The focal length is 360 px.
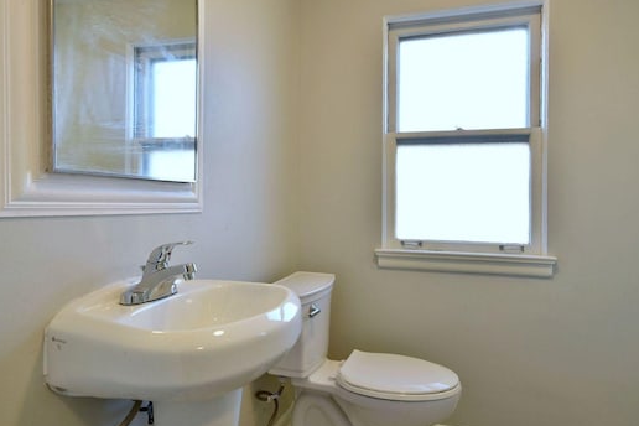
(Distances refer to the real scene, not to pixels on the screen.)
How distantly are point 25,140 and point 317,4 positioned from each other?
5.25 feet

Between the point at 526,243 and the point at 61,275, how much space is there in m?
1.70

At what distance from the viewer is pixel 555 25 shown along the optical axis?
1.51 metres

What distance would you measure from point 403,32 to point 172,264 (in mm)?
1520

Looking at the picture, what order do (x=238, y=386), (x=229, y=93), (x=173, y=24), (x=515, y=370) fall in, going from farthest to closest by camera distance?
(x=515, y=370), (x=229, y=93), (x=173, y=24), (x=238, y=386)

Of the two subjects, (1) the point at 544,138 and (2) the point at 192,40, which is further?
(1) the point at 544,138

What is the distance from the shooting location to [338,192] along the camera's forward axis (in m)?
1.85

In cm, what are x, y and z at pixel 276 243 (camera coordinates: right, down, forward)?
(-20, 14, 171)

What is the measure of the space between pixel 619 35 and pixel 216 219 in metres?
1.78

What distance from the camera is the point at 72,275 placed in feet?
2.57

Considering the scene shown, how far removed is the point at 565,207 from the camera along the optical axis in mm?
1535

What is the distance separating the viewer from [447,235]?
1.75m

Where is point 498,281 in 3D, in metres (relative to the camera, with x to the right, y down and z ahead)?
(0.81, 0.31, 1.62)

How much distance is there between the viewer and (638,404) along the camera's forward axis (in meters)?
1.49

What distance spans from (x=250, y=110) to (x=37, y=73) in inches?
33.0

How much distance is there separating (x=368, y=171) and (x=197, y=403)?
128cm

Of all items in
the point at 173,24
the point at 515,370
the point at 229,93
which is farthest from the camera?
the point at 515,370

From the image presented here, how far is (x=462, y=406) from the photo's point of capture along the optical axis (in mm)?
1701

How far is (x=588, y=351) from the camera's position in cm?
153

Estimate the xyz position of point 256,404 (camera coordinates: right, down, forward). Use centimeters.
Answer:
(-25, 78, 152)

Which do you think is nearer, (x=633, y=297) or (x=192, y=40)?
(x=192, y=40)

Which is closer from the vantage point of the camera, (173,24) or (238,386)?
(238,386)

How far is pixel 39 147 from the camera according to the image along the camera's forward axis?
0.70 metres
